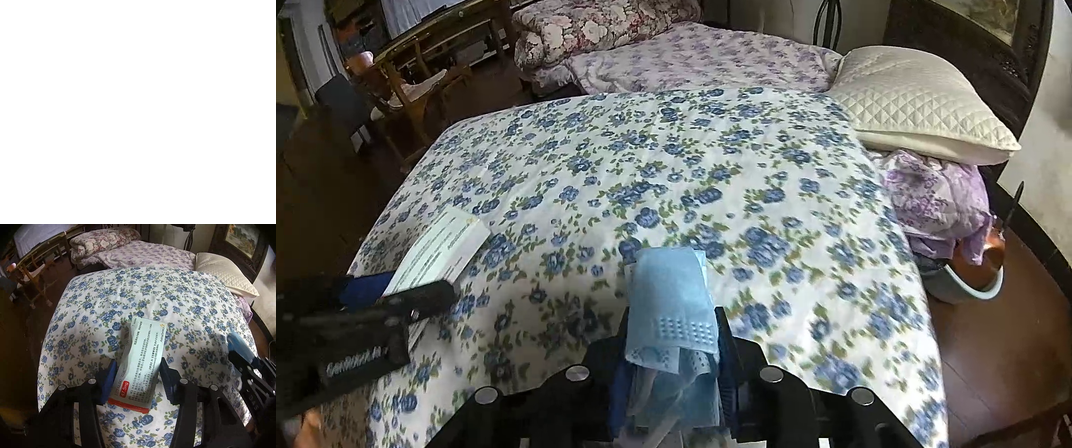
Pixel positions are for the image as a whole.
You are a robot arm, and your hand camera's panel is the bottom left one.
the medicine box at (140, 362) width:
1.6 in
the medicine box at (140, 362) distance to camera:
4.1 in
